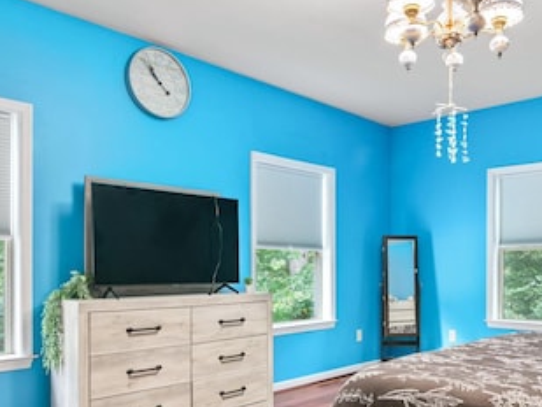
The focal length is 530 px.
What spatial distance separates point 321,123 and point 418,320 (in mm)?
2150

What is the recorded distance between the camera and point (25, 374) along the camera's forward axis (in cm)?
314

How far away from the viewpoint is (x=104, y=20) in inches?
139

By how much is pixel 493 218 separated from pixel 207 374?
118 inches

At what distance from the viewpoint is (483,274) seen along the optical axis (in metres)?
4.79

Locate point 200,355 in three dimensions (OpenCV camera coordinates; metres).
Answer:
(-0.45, 0.99, 3.44)

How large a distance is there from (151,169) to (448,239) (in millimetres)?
2945

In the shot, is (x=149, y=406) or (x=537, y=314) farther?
(x=537, y=314)

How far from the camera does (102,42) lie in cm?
362

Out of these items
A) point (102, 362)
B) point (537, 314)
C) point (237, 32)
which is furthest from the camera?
point (537, 314)

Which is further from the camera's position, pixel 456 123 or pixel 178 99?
pixel 456 123

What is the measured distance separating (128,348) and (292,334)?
1754 mm

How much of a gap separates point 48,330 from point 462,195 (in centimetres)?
378

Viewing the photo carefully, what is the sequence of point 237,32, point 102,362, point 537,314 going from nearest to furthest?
point 102,362 → point 237,32 → point 537,314

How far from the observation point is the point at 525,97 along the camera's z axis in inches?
182

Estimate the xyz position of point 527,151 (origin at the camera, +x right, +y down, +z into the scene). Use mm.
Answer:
(2303, -461, 4650)

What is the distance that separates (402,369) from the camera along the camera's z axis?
1.80m

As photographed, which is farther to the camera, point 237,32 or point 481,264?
point 481,264

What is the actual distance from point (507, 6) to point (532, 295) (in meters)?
3.15

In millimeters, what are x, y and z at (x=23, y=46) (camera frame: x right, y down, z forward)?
(-1384, -872, 3297)

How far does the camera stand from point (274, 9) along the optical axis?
10.7 ft

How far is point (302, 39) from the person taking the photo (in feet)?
12.0

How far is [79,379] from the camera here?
293 cm
